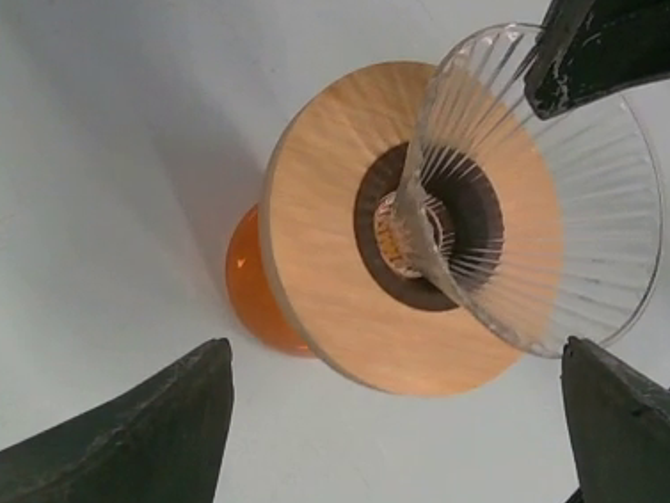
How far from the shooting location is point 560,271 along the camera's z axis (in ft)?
0.827

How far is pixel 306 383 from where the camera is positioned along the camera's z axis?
1.208 ft

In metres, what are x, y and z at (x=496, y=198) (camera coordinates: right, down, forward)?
(0.061, -0.020, 0.258)

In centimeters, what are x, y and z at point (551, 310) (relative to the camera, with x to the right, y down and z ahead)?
(7.9, 2.1, 24.5)

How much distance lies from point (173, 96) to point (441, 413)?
227 millimetres

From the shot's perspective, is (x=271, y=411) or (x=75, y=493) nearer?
(x=75, y=493)

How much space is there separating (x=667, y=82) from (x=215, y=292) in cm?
37.8

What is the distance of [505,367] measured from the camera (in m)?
0.251

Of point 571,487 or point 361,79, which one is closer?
point 361,79

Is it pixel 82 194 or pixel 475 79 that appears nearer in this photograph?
pixel 475 79

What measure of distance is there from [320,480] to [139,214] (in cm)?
16.4

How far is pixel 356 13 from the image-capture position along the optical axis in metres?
0.408

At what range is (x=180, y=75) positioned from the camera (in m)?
0.363

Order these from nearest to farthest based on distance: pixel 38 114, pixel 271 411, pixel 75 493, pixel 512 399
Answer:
pixel 75 493, pixel 38 114, pixel 271 411, pixel 512 399

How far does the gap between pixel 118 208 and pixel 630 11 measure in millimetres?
246

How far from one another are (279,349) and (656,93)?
1.144ft

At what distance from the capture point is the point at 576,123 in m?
0.232

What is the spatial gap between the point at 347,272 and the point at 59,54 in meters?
0.200

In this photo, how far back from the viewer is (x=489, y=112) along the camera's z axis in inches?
8.96

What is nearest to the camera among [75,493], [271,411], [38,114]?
[75,493]

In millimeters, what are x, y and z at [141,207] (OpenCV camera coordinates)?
(-93, -21, 347)

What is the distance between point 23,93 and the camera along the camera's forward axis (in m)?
0.334

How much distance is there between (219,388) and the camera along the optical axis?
0.140 m
